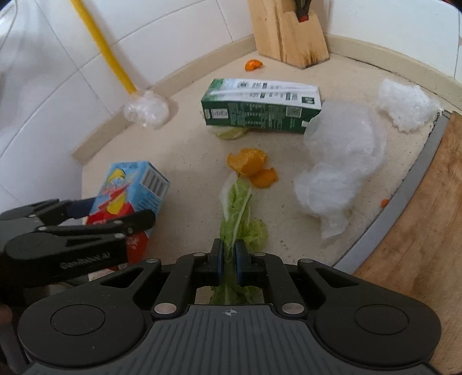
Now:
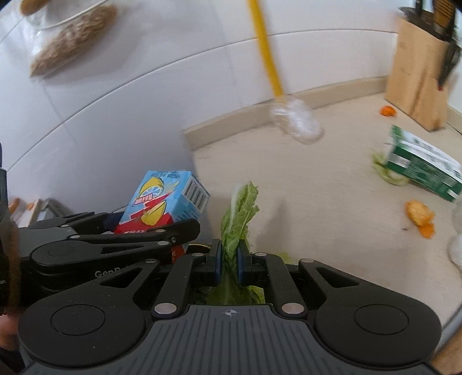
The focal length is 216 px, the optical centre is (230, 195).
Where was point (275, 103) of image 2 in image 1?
[127, 103]
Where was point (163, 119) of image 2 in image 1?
[54, 148]
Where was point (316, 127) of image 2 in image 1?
[163, 110]
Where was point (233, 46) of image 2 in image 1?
[85, 68]
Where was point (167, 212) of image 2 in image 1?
moved
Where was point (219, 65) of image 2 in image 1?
[79, 88]
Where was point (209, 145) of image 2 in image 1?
[92, 156]
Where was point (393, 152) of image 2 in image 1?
[204, 108]
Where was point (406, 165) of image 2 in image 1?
[227, 114]
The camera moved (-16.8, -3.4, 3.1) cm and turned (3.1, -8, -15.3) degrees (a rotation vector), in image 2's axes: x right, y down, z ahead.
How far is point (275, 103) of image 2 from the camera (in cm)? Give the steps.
In image 1: (127, 103)
Lens distortion: too large to triangulate
Estimated depth ≈ 34.0 cm
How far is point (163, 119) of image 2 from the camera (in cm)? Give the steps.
In image 1: (54, 148)
Lens distortion: too large to triangulate
Estimated depth ≈ 36.2 cm
